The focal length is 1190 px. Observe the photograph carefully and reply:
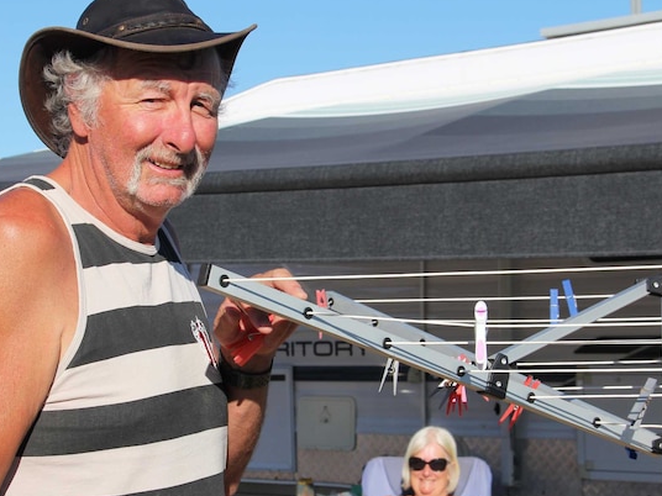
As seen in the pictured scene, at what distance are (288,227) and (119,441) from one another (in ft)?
7.94

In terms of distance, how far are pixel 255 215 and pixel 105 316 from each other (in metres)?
2.45

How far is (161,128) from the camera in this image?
1730 mm

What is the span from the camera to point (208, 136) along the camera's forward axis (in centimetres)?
180

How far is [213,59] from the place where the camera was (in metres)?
1.84

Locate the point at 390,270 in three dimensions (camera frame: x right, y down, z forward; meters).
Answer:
(0.31, 0.12, 6.25)

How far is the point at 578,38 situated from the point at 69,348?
5379 mm

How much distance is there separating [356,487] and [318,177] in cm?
272

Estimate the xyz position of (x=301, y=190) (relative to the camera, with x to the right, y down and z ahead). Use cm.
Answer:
(-10, -19, 399)

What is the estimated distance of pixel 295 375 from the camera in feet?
21.3

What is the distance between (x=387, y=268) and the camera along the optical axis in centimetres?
627

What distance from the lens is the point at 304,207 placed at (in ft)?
13.1

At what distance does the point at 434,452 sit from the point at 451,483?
176 millimetres

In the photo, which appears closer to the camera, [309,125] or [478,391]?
[478,391]

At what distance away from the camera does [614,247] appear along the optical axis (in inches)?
137

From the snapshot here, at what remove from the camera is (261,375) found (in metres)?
2.03

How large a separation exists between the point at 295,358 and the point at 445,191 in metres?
2.91

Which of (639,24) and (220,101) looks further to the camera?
(639,24)

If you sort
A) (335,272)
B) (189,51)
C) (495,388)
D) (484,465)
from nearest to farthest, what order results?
(189,51), (495,388), (484,465), (335,272)

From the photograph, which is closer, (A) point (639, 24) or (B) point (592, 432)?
(B) point (592, 432)

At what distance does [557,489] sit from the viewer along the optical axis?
18.7ft

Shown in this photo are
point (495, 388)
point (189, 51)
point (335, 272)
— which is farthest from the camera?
point (335, 272)

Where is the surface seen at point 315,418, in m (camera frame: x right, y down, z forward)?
(-0.08, 0.93, 6.42)
